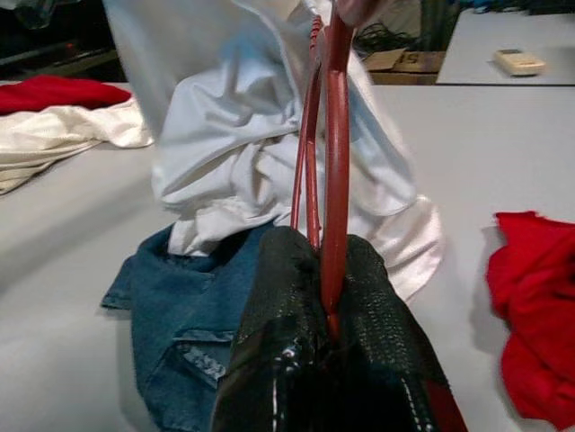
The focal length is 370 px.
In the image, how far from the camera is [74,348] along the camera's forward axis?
0.28 meters

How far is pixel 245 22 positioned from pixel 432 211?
0.696 ft

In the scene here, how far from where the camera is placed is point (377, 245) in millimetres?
274

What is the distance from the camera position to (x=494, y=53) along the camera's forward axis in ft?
2.38

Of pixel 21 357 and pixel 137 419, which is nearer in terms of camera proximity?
pixel 137 419

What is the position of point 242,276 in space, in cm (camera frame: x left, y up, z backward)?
(3.1, -4.5, -25.7)

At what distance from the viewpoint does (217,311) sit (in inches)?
9.45

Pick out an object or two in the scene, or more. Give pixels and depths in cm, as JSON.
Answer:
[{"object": "bar", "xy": [334, 180], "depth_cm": 6.7}]

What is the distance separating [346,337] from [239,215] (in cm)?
23.5

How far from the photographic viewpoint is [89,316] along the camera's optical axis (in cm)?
30.2

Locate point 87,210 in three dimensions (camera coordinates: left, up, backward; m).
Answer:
(0.249, 0.004, -0.455)

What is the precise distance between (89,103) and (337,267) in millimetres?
819

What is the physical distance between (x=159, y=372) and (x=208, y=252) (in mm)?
105

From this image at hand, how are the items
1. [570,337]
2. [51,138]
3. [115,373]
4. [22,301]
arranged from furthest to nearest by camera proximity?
[51,138] > [22,301] > [115,373] > [570,337]

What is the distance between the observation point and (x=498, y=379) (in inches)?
8.82

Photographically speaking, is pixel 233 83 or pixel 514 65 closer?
pixel 233 83

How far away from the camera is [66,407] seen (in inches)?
9.46

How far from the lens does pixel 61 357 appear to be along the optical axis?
0.895 ft
